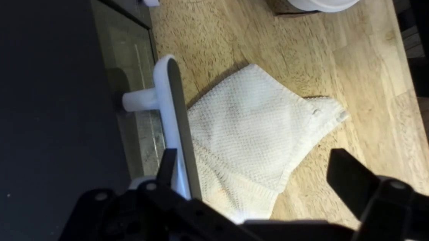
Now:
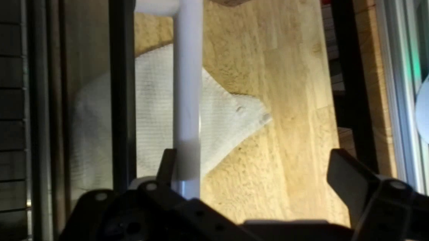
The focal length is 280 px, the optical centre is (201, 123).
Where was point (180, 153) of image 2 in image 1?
moved
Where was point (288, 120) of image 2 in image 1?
[366, 112]
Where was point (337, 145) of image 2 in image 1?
[422, 128]
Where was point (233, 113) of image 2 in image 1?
[310, 116]
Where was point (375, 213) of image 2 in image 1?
on the gripper
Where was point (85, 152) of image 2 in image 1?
hidden
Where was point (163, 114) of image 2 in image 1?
[247, 128]
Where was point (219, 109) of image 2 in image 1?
[296, 115]
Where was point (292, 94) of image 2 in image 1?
[367, 87]
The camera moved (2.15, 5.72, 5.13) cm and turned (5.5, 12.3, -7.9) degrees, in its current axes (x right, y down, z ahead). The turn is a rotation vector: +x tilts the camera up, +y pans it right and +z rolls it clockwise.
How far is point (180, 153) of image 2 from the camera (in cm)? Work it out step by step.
In image 1: it moved, so can't triangulate
Estimated depth ≈ 15.4 cm
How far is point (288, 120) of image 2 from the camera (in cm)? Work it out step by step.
In image 1: (366, 112)
Lens distortion: small
Corrected for the turn = (366, 112) rotated by (-5.5, -12.3, 7.9) degrees = (292, 156)
Shift in y = 156 - 120 = 36 px
Pixels from centre = 156 - 123 = 33 px
Depth = (focal length × move down - pixels from centre × move ahead) / shift = (280 × 5.72 - 33 × 5.13) / 36 = (1601.6 - 169.29) / 36 = 1432.31 / 36 = 39.8 cm
